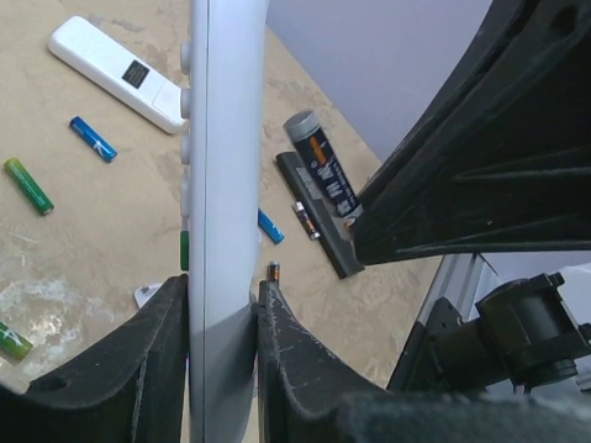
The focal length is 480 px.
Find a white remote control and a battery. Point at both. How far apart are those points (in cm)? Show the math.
White remote control: at (89, 51), depth: about 41.4 cm
Battery: at (12, 165), depth: about 31.8 cm
Gap across the image: about 11.1 cm
Depth gap = 41.4 - 31.8 = 9.6 cm
Distance = sqrt(gap across the image^2 + depth gap^2) = sqrt(11.1^2 + 9.6^2) = 14.7 cm
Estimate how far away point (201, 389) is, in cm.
12.5
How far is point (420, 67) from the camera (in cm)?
68.2
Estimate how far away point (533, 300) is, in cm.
41.1
